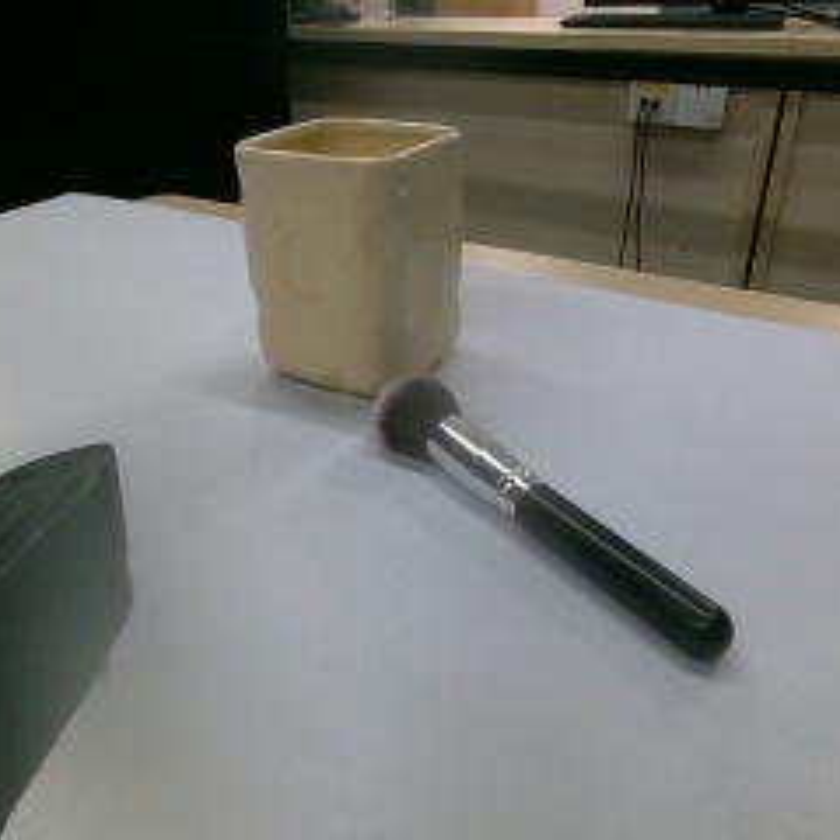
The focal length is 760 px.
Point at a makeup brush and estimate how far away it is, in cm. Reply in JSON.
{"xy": [418, 418], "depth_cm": 29.9}
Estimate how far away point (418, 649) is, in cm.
22.3
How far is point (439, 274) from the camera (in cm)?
34.5
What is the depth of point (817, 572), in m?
0.247
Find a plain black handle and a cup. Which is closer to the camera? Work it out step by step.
Plain black handle: pixel (659, 600), depth ≈ 22.0 cm
Cup: pixel (351, 183), depth ≈ 29.5 cm
Depths: 22.0 < 29.5
Closer to the camera: plain black handle
